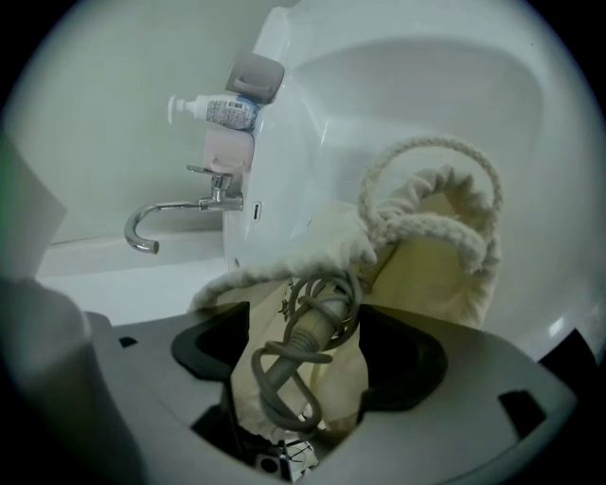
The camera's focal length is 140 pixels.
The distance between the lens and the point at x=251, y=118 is 21.9 cm.
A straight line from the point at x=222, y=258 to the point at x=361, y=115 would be 59.0 cm long.
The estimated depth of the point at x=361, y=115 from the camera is 18.3 cm.
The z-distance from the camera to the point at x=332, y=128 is 24.1 cm.
